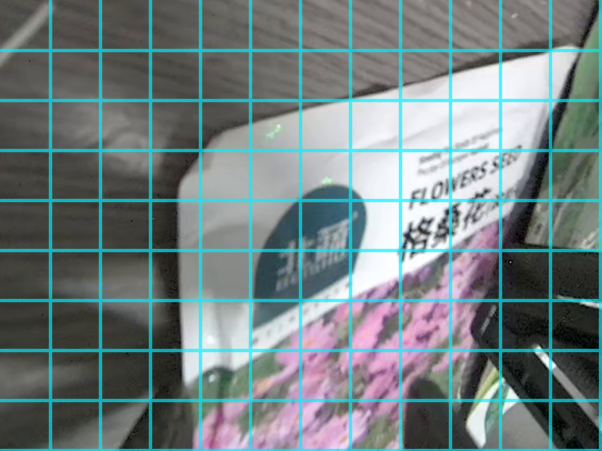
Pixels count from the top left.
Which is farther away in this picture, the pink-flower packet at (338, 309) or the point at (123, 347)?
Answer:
The pink-flower packet at (338, 309).
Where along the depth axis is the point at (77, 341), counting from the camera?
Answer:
0.085 m.
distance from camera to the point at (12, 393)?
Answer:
0.082 m.
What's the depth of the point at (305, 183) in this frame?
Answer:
0.098 m.
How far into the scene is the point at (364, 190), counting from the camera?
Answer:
0.111 m.
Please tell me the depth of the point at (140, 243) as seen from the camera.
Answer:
0.082 m.
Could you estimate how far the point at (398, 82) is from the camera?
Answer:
0.101 m.
